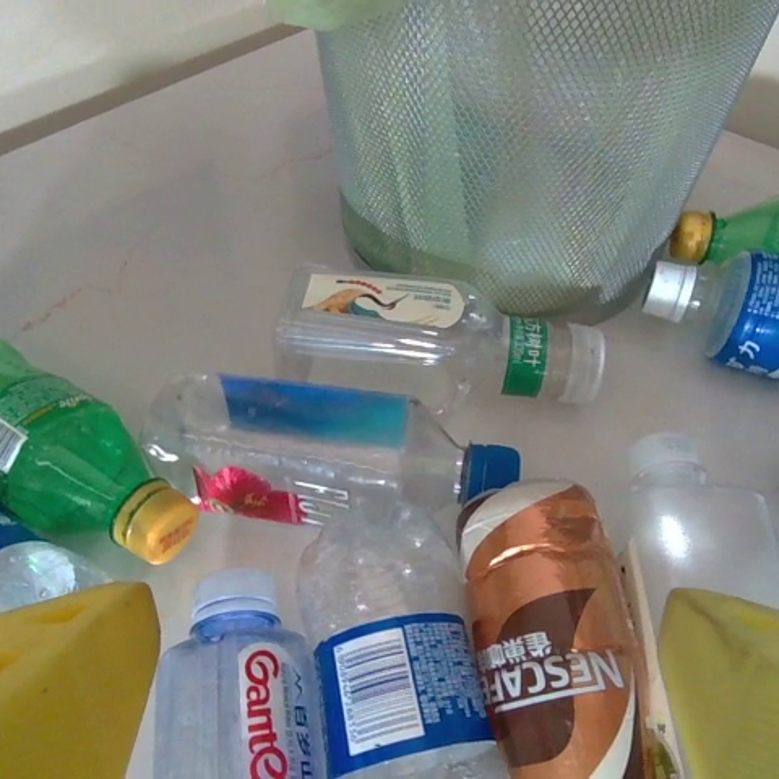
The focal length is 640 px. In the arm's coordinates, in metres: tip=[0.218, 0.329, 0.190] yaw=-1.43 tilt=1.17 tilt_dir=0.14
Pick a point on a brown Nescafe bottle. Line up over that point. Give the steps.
Brown Nescafe bottle: at (554, 649)
Going straight down, the gripper lands at: (403, 771)
Error right in the picture ≈ 0.049 m
Error up in the picture ≈ 0.035 m
Picture right, in the arm's axes = (cos(yaw), sin(yaw)) = (cos(-1.43), sin(-1.43)) = (0.140, -0.990)
Picture up, in the arm's axes = (-sin(yaw), cos(yaw)) = (0.990, 0.140)
Move = error right × picture right + error up × picture up = 0.049 × (0.140, -0.990) + 0.035 × (0.990, 0.140) = (0.042, -0.044) m
New position = tip + move = (0.218, 0.329) + (0.042, -0.044) = (0.260, 0.285) m
Distance to move = √(0.042² + (-0.044)²) = 0.061 m
Lined up to begin with (within 0.02 m)? 0.061 ≥ 0.02, so no
